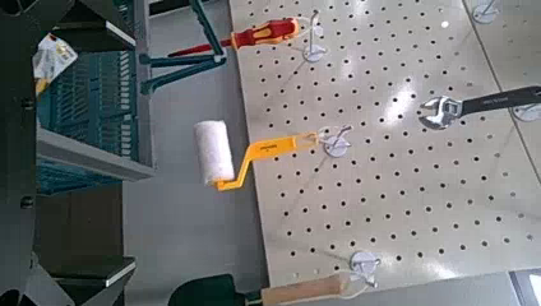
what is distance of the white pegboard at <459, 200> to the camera 39.0 centimetres
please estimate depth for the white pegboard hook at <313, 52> 47.8 centimetres
